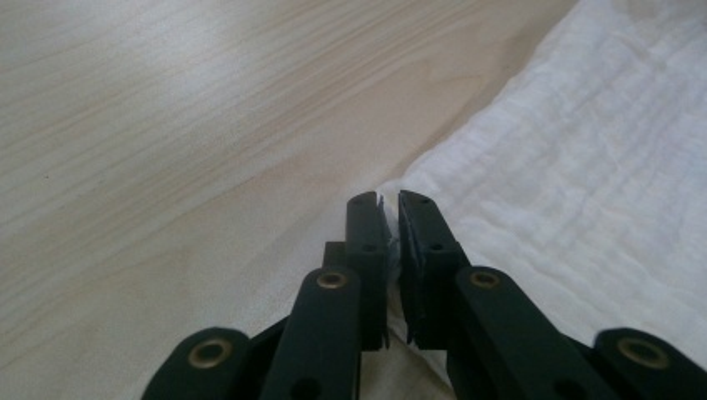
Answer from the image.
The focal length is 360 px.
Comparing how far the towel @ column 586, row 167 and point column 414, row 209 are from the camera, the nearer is point column 414, row 209.
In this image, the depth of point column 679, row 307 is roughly 9.6 cm.
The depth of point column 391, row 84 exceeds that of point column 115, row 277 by 4.6 cm.
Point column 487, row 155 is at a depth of 12.1 cm.
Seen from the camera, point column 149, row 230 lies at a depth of 11.9 cm.
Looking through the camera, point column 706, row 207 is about 12.0 cm away.
